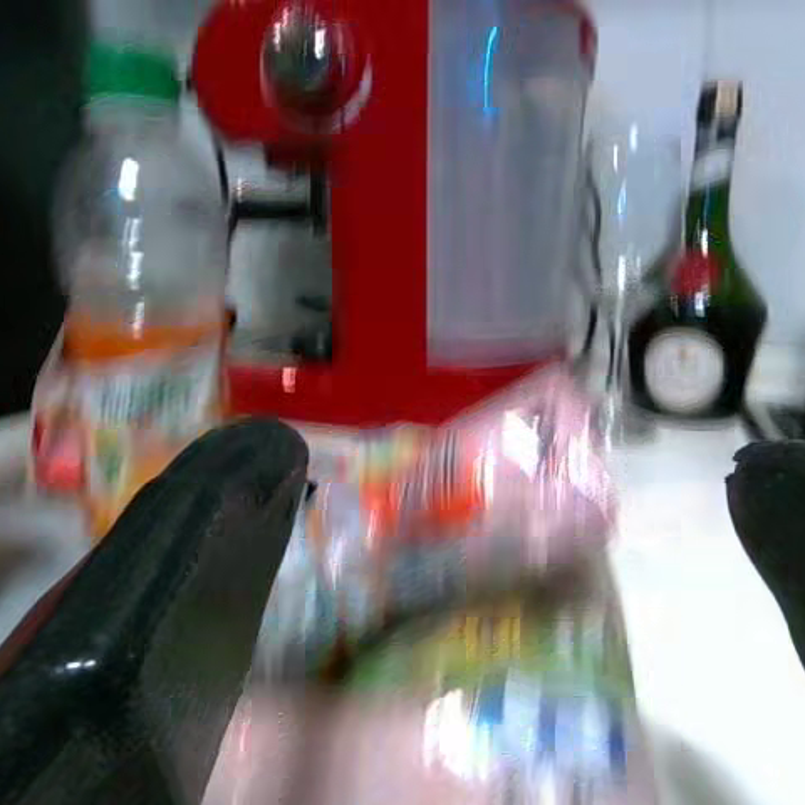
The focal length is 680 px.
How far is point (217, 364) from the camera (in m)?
0.247
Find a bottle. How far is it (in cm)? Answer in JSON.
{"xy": [128, 389], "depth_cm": 22.9}
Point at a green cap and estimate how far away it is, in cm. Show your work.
Position in the image: (121, 71)
Edges: (132, 95), (134, 45)
Apparent span = √((134 − 132)² + (95 − 45)²) = 50 px
Actual span ≈ 1.6 cm
Depth = focal length × actual span ÷ apparent span = 680 × 1.6 ÷ 50 = 21.8 cm
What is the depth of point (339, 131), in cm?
41.0
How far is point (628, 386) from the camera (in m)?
0.484
